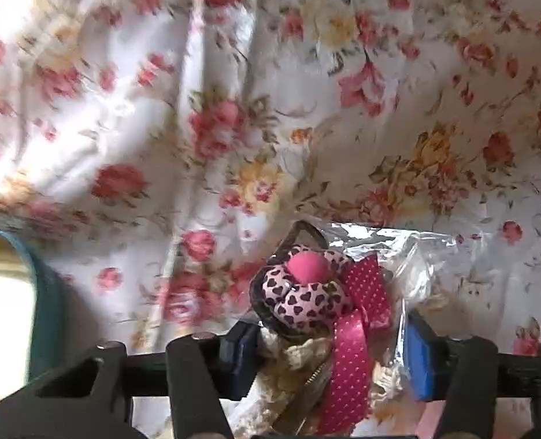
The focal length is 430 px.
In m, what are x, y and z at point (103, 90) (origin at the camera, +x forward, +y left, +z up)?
(0.183, 0.078, 0.058)

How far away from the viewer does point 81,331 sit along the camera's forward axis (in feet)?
0.622

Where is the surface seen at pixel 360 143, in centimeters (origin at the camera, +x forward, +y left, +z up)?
(18.1, -3.8, 3.3)

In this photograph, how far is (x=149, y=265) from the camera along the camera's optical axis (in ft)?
0.654

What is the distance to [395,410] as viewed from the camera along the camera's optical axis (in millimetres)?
172

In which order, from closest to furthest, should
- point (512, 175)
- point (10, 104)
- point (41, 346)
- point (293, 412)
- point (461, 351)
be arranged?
1. point (461, 351)
2. point (293, 412)
3. point (41, 346)
4. point (10, 104)
5. point (512, 175)

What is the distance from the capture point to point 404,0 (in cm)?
19.2

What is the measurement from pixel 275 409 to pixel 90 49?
172 mm

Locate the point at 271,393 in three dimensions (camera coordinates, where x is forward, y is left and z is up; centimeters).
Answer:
(13.0, 0.1, -5.5)

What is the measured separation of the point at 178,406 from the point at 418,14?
20.3cm

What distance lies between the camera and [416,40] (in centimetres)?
18.5

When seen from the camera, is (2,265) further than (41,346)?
Yes

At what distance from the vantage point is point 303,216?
19.6 cm

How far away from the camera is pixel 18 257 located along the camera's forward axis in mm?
196

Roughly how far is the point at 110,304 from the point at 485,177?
0.211 metres

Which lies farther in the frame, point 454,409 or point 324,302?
point 324,302

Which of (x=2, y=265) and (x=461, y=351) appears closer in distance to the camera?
(x=461, y=351)

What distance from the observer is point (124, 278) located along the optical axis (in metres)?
0.199

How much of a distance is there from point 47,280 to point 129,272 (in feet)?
0.136

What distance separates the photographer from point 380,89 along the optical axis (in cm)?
17.7

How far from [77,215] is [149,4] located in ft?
0.339

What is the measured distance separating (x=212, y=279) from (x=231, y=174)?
0.159 ft

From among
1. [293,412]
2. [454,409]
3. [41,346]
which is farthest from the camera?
[41,346]
